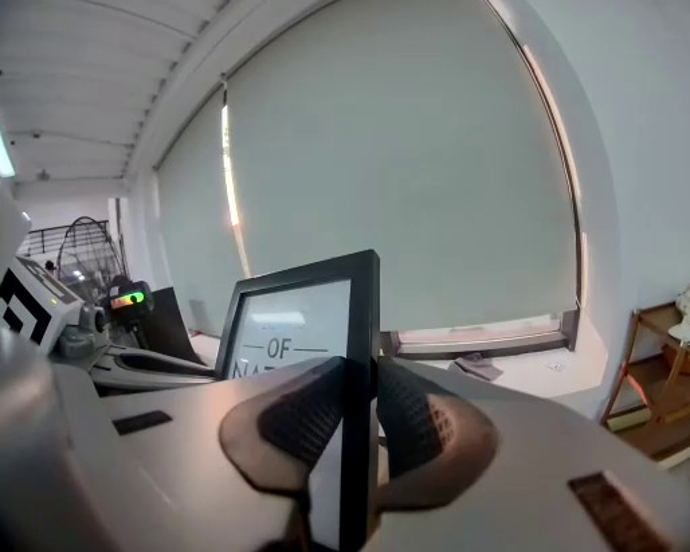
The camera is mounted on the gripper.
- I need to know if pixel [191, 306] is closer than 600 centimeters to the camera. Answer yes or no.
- Yes
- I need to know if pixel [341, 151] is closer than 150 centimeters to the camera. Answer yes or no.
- Yes
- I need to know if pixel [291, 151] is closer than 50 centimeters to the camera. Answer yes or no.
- No
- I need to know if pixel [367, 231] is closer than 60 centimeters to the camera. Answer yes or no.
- No
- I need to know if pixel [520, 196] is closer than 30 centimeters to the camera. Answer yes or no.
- No
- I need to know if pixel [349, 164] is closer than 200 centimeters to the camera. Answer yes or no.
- Yes
